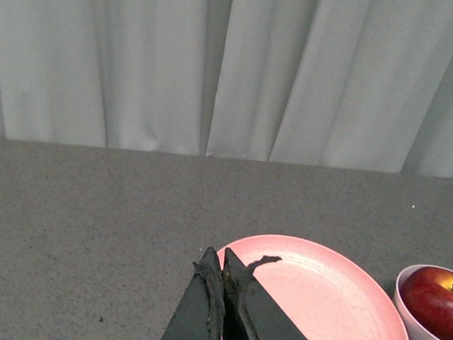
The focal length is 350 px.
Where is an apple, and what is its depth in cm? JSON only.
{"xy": [431, 292], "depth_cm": 36.2}
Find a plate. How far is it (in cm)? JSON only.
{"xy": [336, 304], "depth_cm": 41.3}
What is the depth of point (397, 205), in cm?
60.8
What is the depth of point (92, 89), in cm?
64.0
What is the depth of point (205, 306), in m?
0.07
